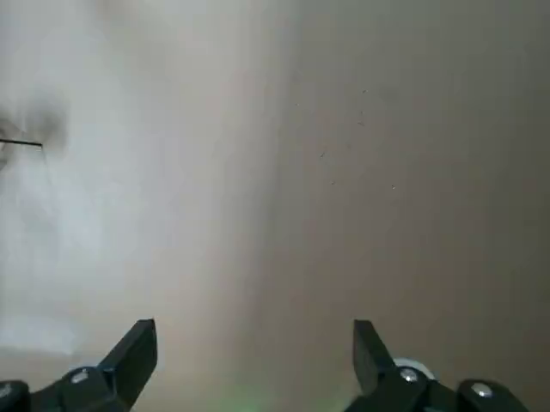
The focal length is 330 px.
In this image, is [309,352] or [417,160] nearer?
[417,160]

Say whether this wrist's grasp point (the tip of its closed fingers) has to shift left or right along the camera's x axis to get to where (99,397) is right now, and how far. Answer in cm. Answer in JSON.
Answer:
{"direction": "left", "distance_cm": 3.7}

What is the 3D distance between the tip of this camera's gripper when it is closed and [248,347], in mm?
552

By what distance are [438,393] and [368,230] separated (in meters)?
0.539

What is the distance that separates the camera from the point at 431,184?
604 mm

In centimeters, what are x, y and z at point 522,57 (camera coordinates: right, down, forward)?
(42.5, -25.8, 57.0)

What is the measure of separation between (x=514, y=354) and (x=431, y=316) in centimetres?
18.2

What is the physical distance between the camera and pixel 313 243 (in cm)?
62.6

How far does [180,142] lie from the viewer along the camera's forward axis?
1.990 ft

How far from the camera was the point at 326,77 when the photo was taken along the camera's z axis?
22.98 inches

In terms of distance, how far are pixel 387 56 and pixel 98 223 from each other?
611 mm

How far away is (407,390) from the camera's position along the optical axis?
90mm

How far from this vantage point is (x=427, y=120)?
58.9 cm

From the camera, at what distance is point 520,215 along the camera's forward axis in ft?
1.994

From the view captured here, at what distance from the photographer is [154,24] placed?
0.579 metres

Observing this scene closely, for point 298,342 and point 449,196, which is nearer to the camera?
point 449,196

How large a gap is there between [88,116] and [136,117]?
90 millimetres

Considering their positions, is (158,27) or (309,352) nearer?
(158,27)

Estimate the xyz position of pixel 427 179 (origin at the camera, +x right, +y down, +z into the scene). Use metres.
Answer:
(0.275, -0.050, 0.603)

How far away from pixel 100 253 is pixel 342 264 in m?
0.467

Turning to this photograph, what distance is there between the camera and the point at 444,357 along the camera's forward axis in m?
0.650

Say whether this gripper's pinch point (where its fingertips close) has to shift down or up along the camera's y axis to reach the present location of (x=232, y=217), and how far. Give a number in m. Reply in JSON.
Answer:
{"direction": "up", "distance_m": 0.036}

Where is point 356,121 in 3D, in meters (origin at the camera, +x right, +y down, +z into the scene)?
(0.143, -0.154, 0.593)

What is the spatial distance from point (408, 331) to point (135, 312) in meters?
0.538

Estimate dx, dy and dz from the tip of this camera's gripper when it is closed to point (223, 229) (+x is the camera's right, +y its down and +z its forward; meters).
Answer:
(-0.090, -0.013, 0.472)
